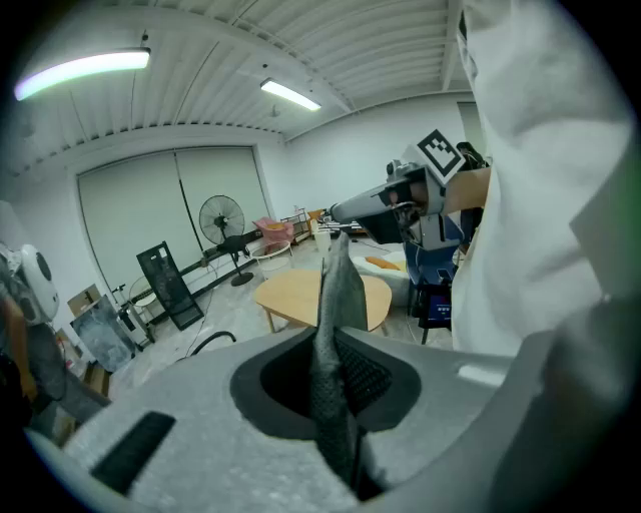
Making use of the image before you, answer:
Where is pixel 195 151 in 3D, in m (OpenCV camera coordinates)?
(-2.408, -1.946, 2.067)

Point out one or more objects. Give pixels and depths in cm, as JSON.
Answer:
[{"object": "standing fan", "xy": [219, 215], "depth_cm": 210.3}]

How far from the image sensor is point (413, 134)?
220.6 centimetres

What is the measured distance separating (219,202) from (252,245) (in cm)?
128.9

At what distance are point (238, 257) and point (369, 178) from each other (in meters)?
3.175

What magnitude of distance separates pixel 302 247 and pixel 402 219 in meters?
3.228

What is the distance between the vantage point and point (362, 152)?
2849 millimetres

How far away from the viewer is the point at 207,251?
2.542 m

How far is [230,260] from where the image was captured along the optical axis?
274.4 cm

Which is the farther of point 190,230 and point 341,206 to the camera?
point 190,230

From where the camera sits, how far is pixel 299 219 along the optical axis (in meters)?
4.152

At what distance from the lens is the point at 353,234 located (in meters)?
3.418

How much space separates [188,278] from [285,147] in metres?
3.990

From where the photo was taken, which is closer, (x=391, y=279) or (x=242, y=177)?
(x=391, y=279)

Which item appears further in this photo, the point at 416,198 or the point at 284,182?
the point at 284,182

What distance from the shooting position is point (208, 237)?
1.966m

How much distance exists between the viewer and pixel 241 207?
3.089 metres

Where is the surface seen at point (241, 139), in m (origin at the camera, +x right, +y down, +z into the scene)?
(-1.735, -2.476, 2.616)
